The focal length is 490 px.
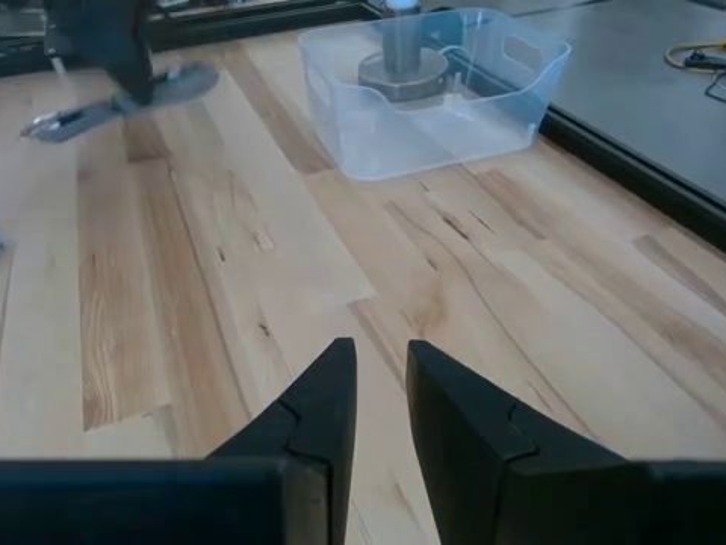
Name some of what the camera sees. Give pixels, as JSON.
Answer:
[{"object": "cable", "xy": [176, 88]}]

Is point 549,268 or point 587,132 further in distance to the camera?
point 587,132

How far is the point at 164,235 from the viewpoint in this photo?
1.123 ft

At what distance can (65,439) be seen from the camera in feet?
0.745

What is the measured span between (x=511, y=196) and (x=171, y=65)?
1.445ft

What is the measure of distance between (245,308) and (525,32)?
328 millimetres

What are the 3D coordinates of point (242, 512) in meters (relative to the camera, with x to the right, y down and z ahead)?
(-0.009, 0.018, 0.035)

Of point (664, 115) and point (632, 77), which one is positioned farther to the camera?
point (632, 77)

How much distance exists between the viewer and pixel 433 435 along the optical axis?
8.7cm

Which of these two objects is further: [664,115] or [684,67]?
[684,67]

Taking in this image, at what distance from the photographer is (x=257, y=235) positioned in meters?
0.341

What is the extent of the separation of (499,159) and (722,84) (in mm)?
2612

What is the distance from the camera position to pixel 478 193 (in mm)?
380

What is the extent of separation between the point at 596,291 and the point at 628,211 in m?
0.095

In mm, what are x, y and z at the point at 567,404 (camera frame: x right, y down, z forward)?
(100, 65, 246)

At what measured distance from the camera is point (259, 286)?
0.305 meters

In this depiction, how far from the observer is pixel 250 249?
0.331 m

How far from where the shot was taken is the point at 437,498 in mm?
85
